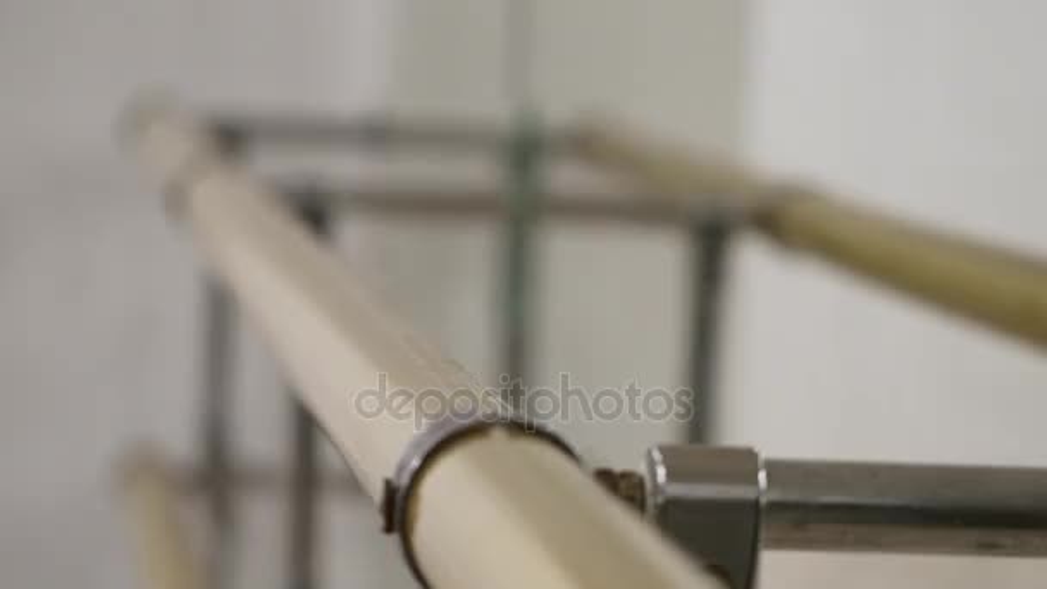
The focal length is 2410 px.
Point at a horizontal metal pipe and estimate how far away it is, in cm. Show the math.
Position in the image: (488, 204)
Endpoints: (281, 190), (691, 217)
Size in pixels = √((691 - 281)² + (217 - 190)²) = 411 px
Physical size ≈ 40.1 cm
Depth = focal length · physical size / size in pixels = 2410 · 40.1 / 411 = 235.1 cm
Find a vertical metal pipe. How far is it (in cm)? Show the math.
Position in the image: (520, 254)
Endpoints: (514, 405), (524, 116)
Size in pixels = √((524 - 514)² + (405 - 116)²) = 289 px
Physical size ≈ 32.9 cm
Depth = focal length · physical size / size in pixels = 2410 · 32.9 / 289 = 274.4 cm
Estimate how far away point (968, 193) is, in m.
1.98
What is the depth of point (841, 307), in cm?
219.3
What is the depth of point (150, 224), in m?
3.57
